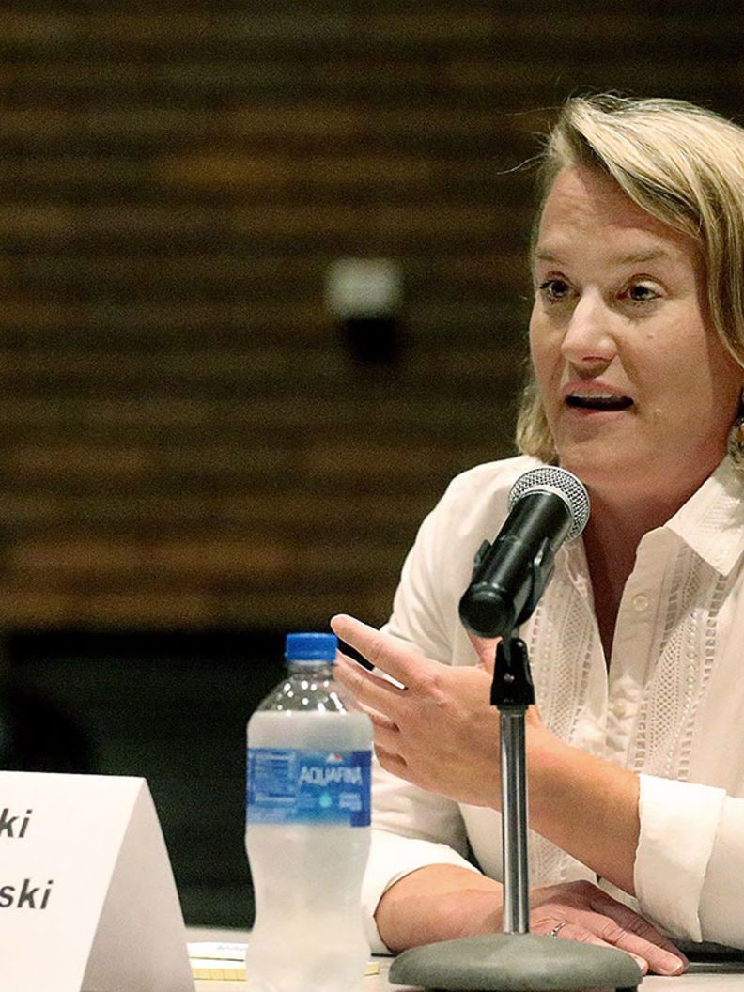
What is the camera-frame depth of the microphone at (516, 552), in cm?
485.7
